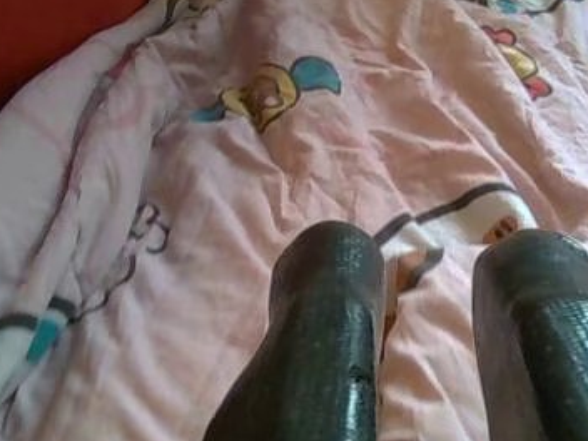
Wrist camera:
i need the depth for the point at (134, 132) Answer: 52.5 centimeters
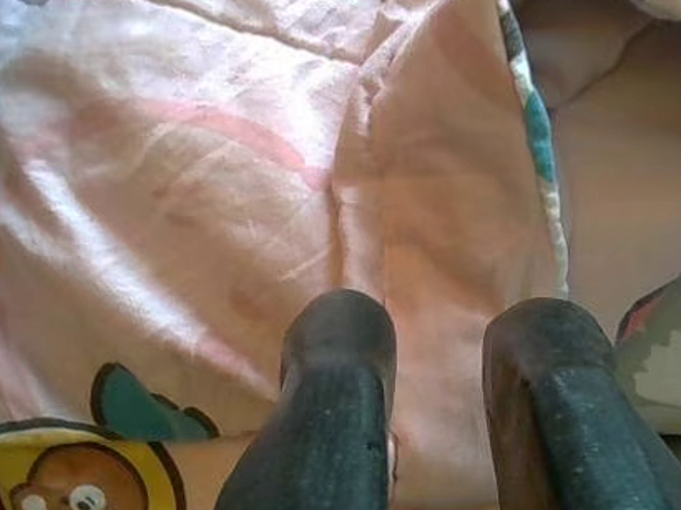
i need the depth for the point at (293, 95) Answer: 24.4 centimeters
